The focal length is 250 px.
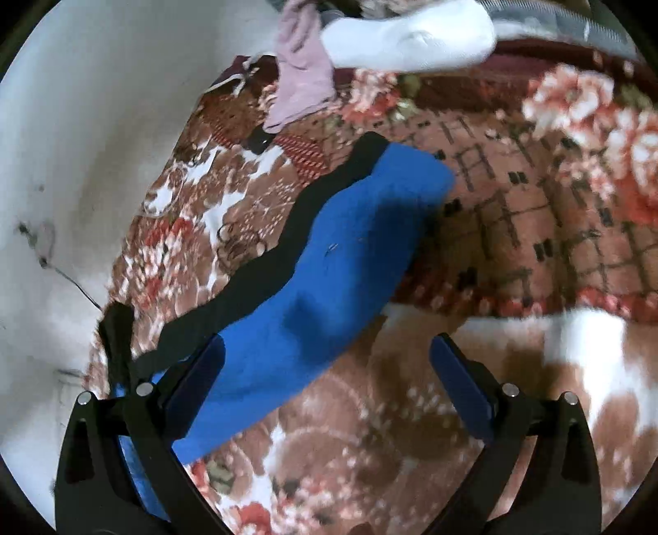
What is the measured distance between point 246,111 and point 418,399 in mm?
677

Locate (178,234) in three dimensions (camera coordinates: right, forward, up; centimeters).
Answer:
(-35.7, 52.3, 7.2)

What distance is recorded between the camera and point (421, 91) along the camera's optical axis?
22.8 cm

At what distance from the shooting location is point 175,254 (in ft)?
1.624

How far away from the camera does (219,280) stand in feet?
1.152

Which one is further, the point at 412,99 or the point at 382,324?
the point at 412,99

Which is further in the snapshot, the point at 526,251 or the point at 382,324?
the point at 382,324

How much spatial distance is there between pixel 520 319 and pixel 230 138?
2.147 ft

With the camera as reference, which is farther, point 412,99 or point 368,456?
point 412,99

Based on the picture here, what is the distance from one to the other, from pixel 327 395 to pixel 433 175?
19.9 cm

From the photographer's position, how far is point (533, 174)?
5.25 inches

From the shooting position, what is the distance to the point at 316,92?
38.4cm

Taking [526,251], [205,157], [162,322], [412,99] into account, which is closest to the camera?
[526,251]

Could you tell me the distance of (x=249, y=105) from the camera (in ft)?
1.756

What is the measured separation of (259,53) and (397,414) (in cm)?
84.2

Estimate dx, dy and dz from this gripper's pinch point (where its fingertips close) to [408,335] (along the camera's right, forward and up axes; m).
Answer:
(0.054, 0.032, -0.012)

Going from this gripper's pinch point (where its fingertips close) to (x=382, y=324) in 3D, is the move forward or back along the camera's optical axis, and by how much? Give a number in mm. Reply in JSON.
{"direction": "forward", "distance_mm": 48}

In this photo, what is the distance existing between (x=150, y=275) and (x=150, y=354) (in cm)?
27.1

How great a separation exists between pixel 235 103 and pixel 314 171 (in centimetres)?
47.5

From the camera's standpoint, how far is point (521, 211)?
0.448ft

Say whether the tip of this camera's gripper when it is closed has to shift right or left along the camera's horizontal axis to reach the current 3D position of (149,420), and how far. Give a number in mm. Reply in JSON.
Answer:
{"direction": "left", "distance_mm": 52}

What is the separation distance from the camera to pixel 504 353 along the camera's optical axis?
4.60 inches

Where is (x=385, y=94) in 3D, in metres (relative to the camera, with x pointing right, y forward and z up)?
(0.077, 0.275, 0.227)

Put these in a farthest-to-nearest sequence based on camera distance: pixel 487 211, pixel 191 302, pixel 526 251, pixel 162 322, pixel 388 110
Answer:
pixel 162 322 → pixel 191 302 → pixel 388 110 → pixel 487 211 → pixel 526 251

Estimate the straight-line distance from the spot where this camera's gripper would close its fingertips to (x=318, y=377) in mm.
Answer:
80

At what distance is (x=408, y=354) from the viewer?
0.156 meters

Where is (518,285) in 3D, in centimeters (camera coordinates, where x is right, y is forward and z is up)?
(12.0, 12.6, -1.3)
